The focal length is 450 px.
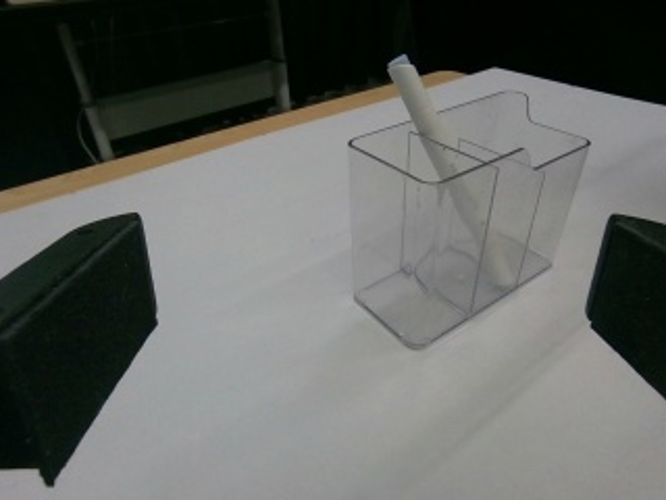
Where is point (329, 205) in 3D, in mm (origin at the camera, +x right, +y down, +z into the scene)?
(-2, -38, 383)

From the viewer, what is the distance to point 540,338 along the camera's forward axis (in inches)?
9.83

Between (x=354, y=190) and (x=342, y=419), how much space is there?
0.114m

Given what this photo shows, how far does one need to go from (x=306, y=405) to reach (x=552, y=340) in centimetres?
13.9

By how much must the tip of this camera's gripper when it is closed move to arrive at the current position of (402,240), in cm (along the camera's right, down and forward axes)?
(2.3, -0.7, 10.8)

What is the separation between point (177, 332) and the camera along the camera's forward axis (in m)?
0.272

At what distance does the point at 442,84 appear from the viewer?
653 mm

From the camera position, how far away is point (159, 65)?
6.181ft

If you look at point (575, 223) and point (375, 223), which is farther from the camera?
point (575, 223)

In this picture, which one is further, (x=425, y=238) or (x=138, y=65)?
(x=138, y=65)

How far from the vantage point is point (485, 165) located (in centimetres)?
19.7

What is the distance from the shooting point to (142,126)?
1703mm

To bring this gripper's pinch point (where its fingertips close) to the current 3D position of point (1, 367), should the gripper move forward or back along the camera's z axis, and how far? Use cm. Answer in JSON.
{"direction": "back", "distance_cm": 5.5}

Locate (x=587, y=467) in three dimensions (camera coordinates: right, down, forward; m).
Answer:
(0.108, 0.092, 0.189)

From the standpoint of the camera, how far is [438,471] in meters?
0.192

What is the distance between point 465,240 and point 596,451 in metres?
0.108

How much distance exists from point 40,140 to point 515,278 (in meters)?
1.925

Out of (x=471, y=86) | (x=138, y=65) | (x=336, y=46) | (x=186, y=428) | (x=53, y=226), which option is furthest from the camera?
(x=336, y=46)

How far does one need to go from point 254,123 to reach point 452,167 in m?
0.398

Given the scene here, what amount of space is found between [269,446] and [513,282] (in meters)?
0.171

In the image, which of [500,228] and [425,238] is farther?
[500,228]

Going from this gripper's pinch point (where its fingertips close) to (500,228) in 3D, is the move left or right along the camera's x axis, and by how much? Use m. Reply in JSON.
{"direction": "right", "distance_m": 0.075}

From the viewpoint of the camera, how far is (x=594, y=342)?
244 millimetres

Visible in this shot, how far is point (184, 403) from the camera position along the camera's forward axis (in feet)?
0.755

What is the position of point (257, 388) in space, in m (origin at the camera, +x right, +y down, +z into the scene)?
(-0.039, 0.072, 0.234)

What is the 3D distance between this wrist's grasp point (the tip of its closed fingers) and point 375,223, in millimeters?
121

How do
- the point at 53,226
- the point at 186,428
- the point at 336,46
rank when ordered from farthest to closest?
the point at 336,46
the point at 53,226
the point at 186,428
